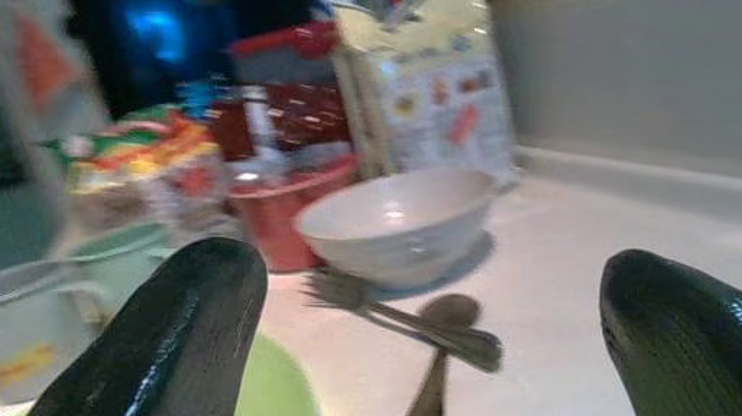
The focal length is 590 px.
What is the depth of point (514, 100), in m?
0.618
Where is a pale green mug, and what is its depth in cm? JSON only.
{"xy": [29, 317], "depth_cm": 38.7}
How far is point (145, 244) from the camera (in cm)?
44.0
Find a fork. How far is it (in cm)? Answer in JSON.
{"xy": [339, 291], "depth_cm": 45.8}
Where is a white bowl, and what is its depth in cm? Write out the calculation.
Position in the image: (428, 234)
Endpoints: (313, 249), (486, 215)
Span in the image = √((486 - 313)² + (249 - 215)²) = 176 px
Real span ≈ 12.4 cm
Distance = focal length · real span / span in the image = 590 · 12.4 / 176 = 41.6 cm
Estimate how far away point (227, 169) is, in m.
0.585
